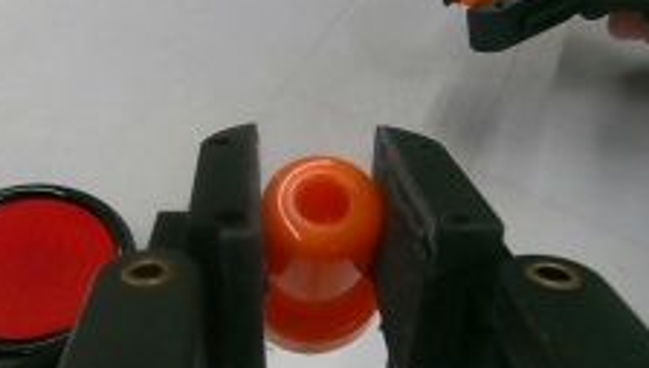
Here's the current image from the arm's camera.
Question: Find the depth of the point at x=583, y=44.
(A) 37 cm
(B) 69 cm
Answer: A

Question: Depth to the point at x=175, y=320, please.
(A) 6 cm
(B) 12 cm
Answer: A

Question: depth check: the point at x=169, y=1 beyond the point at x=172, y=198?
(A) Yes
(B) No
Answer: A

